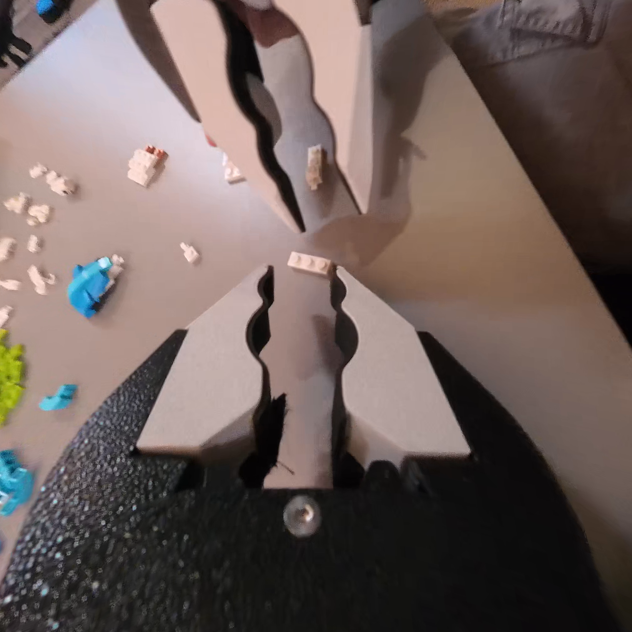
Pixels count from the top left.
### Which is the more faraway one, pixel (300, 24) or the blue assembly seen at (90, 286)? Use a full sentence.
From the camera's viewpoint, the farther of pixel (300, 24) and the blue assembly seen at (90, 286) is the blue assembly seen at (90, 286).

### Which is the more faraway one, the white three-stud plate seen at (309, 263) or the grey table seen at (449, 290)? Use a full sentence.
From the camera's viewpoint, the farther of the white three-stud plate seen at (309, 263) and the grey table seen at (449, 290) is the white three-stud plate.

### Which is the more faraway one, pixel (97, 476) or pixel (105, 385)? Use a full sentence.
From the camera's viewpoint, the farther of pixel (97, 476) and pixel (105, 385) is pixel (105, 385).

